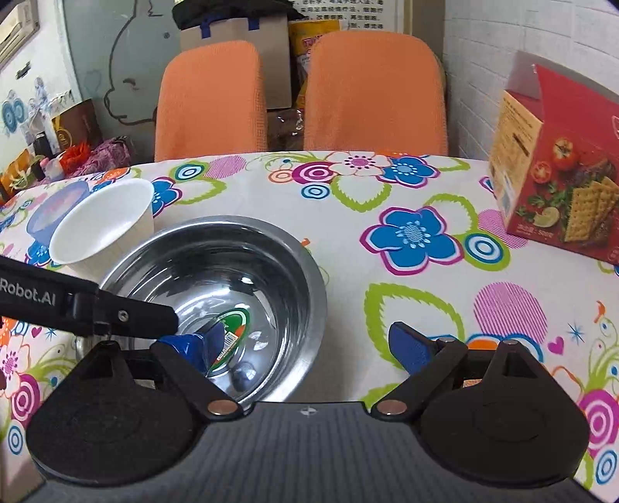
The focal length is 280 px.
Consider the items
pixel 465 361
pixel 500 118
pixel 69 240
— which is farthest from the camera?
pixel 500 118

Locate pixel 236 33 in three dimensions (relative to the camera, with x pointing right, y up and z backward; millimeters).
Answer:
(-266, 788, -791)

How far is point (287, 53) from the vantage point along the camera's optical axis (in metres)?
0.840

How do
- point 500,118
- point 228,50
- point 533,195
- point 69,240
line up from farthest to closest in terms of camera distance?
point 228,50 > point 500,118 > point 69,240 > point 533,195

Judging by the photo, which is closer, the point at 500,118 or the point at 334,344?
the point at 334,344

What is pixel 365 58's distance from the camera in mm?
624

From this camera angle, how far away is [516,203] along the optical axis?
20.4cm

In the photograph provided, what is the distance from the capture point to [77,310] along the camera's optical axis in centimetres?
8.0

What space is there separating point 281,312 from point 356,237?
96 mm

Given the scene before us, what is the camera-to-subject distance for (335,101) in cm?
68.1

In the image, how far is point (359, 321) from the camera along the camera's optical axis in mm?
179

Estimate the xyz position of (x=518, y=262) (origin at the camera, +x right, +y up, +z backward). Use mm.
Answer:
(178, -8, -201)

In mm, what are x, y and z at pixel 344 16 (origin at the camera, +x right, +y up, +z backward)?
(134, 937, -852)

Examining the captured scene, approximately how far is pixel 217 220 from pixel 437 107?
71.4 cm

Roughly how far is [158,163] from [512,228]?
0.456m

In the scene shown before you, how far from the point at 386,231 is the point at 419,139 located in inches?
22.88

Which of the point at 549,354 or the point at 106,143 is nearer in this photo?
the point at 549,354

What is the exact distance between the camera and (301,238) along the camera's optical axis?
23.9 cm

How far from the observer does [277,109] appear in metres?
0.974

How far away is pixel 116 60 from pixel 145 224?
5.167ft

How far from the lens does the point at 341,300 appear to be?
0.630ft

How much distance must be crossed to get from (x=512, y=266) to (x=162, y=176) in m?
0.411

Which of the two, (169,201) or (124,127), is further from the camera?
(124,127)
